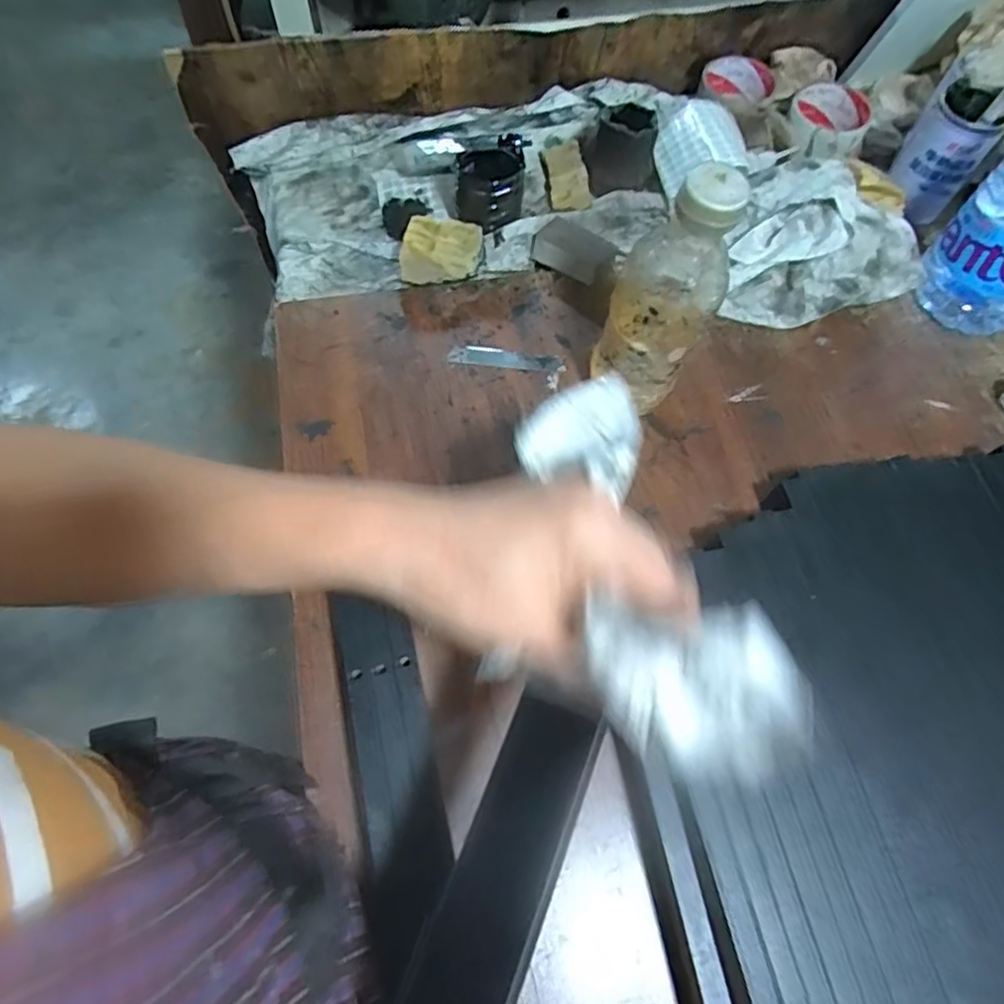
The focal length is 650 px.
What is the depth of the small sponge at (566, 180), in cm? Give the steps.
Endpoints: (559, 142), (573, 210)
True size ≈ 7.0 cm
Size in pixels = sqrt((573 - 559)^2 + (210 - 142)^2) = 69 px
Depth = focal length * true size / size in pixels = 650 * 7.0 / 69 = 65.9 cm
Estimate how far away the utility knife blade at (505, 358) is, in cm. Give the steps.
Endpoints: (449, 352), (560, 366)
True size ≈ 9.7 cm
Size in pixels = sqrt((560 - 449)^2 + (366 - 352)^2) = 112 px
Depth = focal length * true size / size in pixels = 650 * 9.7 / 112 = 56.3 cm
